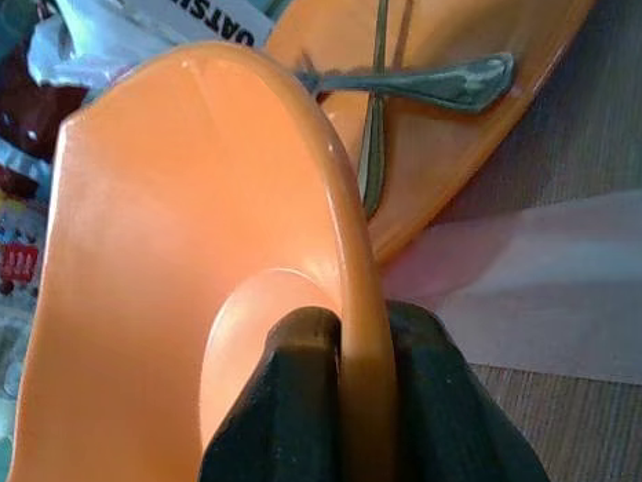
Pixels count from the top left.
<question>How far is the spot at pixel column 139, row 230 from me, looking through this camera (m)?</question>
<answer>0.19 meters</answer>
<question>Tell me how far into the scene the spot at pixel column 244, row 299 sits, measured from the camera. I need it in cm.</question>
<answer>18 centimeters</answer>
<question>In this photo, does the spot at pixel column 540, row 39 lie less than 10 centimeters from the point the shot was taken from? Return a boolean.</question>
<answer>False</answer>
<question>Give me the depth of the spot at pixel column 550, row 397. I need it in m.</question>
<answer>0.12 meters</answer>
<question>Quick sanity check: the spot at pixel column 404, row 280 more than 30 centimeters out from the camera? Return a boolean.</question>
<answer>False</answer>
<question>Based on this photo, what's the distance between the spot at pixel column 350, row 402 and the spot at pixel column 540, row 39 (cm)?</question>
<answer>13 centimeters</answer>
